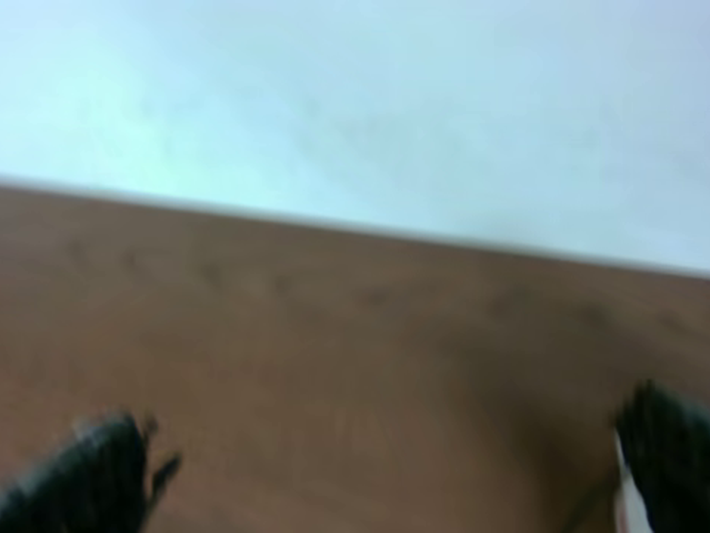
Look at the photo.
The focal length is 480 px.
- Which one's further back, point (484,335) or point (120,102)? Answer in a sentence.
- Of point (484,335) and point (120,102), the more remote from the camera is point (120,102).
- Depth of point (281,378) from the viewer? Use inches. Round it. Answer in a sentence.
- From where the picture was taken, point (281,378) is about 18 inches away.
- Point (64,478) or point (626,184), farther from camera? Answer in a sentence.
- Comparing how far point (64,478) and point (626,184) are from the camera, the farther is point (626,184).
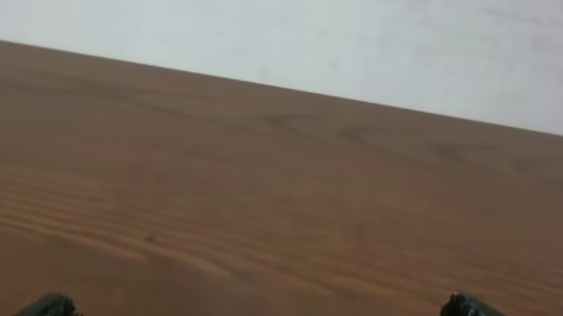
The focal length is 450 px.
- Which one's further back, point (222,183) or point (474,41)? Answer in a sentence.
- Of point (222,183) and point (474,41), the more remote from the camera is point (474,41).
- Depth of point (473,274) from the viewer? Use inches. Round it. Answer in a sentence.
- From where the picture was taken, point (473,274) is about 14 inches away.
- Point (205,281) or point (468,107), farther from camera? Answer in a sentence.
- Comparing how far point (205,281) and point (468,107) are from the camera, the farther is point (468,107).
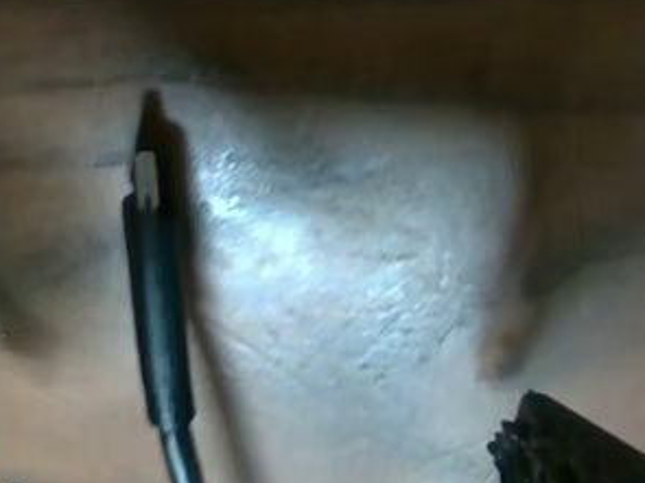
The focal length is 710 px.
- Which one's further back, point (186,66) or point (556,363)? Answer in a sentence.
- Of point (186,66) and point (556,363), the more remote from the camera is point (556,363).
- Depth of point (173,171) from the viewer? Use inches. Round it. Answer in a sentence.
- From where the picture was taken, point (173,171) is about 3 inches away.
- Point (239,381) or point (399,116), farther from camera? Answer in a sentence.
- Comparing how far point (239,381) and point (399,116) are from the camera, the farther is point (239,381).
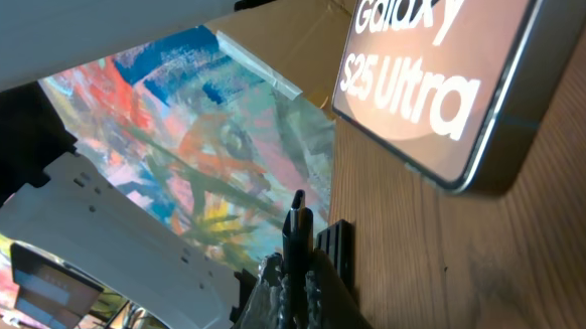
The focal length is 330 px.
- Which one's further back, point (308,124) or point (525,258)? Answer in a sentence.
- Of point (308,124) and point (525,258), the more remote from the camera is point (308,124).
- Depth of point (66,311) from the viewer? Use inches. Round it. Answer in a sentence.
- From where the picture was taken, point (66,311) is about 66 inches away.
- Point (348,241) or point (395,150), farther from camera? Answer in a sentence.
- Comparing how far point (348,241) and point (395,150) are from the camera, the farther is point (348,241).
